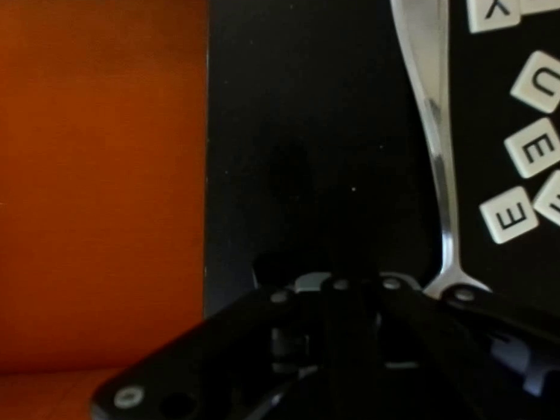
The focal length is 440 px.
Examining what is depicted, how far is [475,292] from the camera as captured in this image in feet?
0.401

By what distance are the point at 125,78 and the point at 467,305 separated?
0.561 m

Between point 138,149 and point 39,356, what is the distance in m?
0.335

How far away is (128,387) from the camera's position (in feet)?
0.283

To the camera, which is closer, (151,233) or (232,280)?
(232,280)

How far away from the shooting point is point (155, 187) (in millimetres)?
599

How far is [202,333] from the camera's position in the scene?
104mm

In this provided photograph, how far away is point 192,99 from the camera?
0.584m

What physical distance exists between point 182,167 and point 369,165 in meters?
0.444

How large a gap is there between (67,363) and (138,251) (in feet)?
0.650

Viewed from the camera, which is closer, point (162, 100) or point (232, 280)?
point (232, 280)

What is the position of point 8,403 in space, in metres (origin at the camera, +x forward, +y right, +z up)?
(0.565, -0.353, -0.252)

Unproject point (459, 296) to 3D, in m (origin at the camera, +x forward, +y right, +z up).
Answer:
(0.122, 0.048, -0.023)

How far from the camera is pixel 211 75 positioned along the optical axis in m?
0.181

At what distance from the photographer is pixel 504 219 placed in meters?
0.192

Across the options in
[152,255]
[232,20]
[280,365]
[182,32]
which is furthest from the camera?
[152,255]

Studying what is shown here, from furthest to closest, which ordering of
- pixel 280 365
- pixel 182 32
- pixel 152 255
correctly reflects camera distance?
1. pixel 152 255
2. pixel 182 32
3. pixel 280 365

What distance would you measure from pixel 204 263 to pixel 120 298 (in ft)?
1.569

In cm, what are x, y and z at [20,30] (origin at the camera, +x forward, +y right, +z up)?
(56.6, -33.8, 23.4)

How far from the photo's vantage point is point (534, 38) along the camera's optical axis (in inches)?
7.15

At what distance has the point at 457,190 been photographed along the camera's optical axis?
0.621 feet

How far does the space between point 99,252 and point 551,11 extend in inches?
22.63

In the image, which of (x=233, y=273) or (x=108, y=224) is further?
(x=108, y=224)
